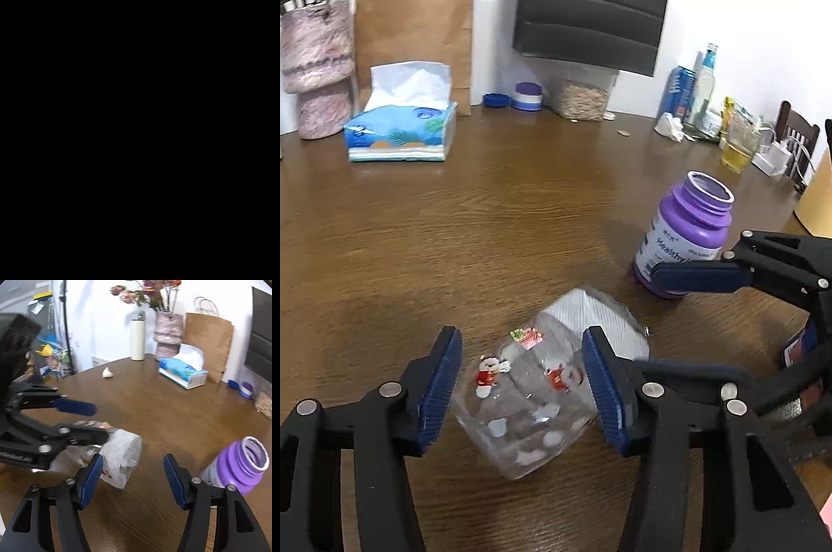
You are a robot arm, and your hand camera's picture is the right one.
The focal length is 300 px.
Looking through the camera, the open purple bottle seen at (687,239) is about 20.4 centimeters away.
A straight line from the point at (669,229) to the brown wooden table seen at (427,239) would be 20.2 centimeters long.
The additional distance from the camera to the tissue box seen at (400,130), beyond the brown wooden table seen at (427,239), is 4.1 centimeters.
